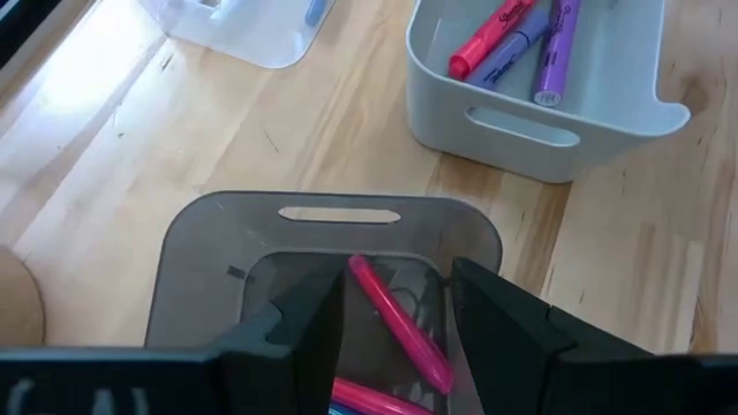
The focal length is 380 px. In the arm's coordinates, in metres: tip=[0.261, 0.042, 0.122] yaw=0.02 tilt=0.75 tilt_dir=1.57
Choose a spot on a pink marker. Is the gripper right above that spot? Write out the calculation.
Pink marker: pixel (427, 356)
Going straight down, the gripper lands at: (386, 322)
Gap right in the image ≈ 0.022 m
Gap up in the image ≈ -0.018 m
Image right, in the arm's axes = (cos(yaw), sin(yaw)) = (cos(0.02), sin(0.02)) = (1.000, 0.020)
Image up, in the arm's axes = (-sin(yaw), cos(yaw)) = (-0.020, 1.000)
Move = gap right · image right + gap up · image up = 0.022 · (1.000, 0.020) + (-0.018) · (-0.020, 1.000) = (0.022, -0.018) m
Goal = tip + move = (0.261, 0.042) + (0.022, -0.018) = (0.283, 0.024) m
Distance to move = √(0.022² + (-0.018)²) = 0.028 m
Lined up (within 0.02 m)? 0.028 ≥ 0.02, so no
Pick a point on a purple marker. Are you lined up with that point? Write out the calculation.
Purple marker: pixel (557, 46)
Going straight down, the gripper lands at: (386, 322)
Gap right in the image ≈ 0.121 m
Gap up in the image ≈ 0.184 m
Image right, in the arm's axes = (cos(yaw), sin(yaw)) = (cos(0.02), sin(0.02)) = (1.000, 0.020)
Image up, in the arm's axes = (-sin(yaw), cos(yaw)) = (-0.020, 1.000)
Move = gap right · image right + gap up · image up = 0.121 · (1.000, 0.020) + 0.184 · (-0.020, 1.000) = (0.117, 0.186) m
Goal = tip + move = (0.261, 0.042) + (0.117, 0.186) = (0.378, 0.228) m
Distance to move = √(0.117² + 0.186²) = 0.220 m
Lined up (within 0.02 m)? 0.220 ≥ 0.02, so no
